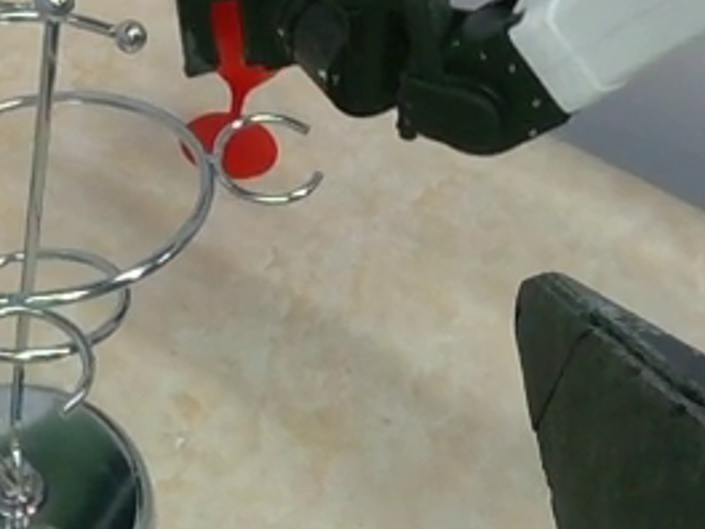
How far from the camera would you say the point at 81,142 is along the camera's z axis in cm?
74.6

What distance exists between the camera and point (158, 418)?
602 millimetres

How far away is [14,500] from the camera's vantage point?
1.685 ft

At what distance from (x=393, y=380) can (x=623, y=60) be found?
0.26m

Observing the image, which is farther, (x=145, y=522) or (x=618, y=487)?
(x=145, y=522)

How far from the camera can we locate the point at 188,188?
0.74m

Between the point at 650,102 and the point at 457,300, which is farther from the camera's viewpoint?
the point at 650,102

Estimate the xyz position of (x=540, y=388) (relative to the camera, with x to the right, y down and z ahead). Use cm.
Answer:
(2.5, 1.6, 14.6)

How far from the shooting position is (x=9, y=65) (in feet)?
2.59

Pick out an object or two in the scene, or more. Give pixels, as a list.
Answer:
- red glass [244,156]

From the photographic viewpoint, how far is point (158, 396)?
61.2 centimetres

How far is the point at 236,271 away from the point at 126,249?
0.07m

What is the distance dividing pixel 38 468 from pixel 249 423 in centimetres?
13.1

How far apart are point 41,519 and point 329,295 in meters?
0.26

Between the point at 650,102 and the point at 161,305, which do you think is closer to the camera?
the point at 161,305

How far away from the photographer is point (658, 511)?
11.0 cm

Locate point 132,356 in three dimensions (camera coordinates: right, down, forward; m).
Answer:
(-0.134, 0.055, 0.626)

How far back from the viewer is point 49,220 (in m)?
0.69
